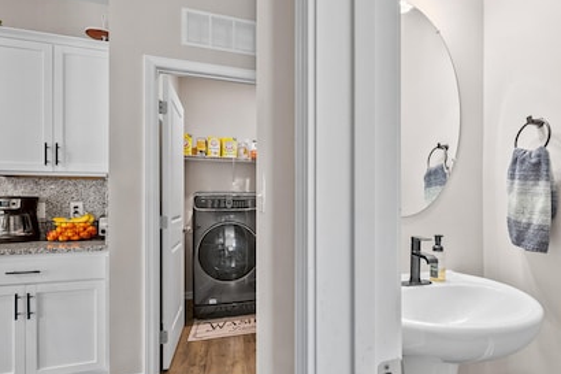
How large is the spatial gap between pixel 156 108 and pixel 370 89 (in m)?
2.23

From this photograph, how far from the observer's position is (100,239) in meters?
2.89

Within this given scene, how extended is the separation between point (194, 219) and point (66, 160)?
4.37 ft

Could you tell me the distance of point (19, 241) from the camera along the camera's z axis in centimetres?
280

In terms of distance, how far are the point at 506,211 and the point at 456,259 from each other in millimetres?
283

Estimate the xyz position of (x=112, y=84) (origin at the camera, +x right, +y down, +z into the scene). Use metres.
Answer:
(-0.98, -0.61, 2.48)

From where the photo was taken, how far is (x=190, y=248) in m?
4.14

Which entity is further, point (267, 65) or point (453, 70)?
point (453, 70)

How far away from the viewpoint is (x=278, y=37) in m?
0.84

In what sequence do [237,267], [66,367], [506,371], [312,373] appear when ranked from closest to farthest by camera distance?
[312,373] < [506,371] < [66,367] < [237,267]

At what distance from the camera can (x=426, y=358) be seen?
38.8 inches

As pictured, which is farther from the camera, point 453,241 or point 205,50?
point 205,50

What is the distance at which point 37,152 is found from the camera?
2.67 metres

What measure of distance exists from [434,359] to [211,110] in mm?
3800

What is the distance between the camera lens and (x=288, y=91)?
75 centimetres

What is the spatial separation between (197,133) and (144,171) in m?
1.89

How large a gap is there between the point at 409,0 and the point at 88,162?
2.24m

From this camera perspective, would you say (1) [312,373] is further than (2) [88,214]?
No

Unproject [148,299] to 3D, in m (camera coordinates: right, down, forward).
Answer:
(-0.78, 0.69, 2.45)

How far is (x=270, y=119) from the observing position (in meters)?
0.93

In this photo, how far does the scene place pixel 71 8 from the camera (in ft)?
11.0

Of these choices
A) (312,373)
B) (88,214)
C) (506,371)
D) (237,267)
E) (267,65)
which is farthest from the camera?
(237,267)

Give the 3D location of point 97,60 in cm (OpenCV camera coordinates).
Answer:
(-117, -82, 274)
